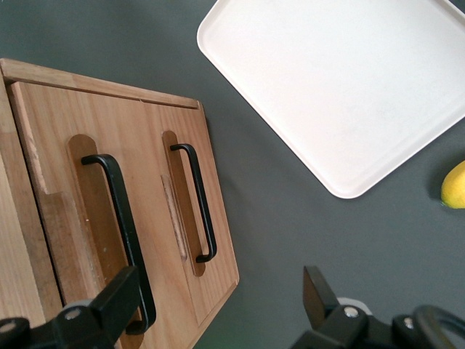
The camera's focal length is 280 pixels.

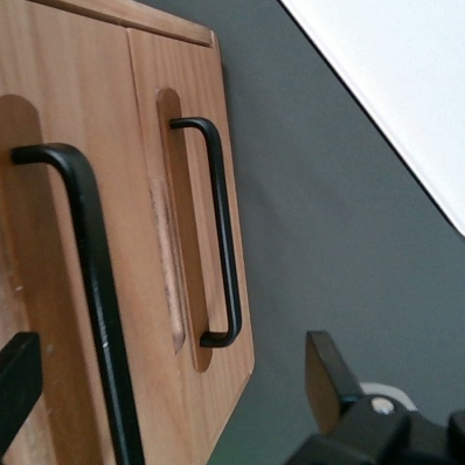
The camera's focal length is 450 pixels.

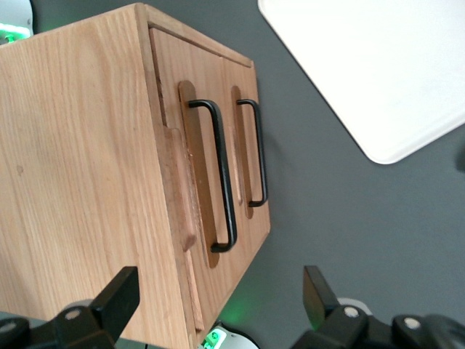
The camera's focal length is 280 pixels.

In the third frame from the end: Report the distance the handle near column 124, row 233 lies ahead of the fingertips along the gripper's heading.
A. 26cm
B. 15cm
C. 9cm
C
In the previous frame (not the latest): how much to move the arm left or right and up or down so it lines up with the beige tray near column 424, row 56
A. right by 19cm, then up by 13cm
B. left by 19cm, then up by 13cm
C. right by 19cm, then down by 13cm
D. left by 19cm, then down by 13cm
A
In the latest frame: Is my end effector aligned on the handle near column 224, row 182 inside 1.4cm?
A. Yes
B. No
B
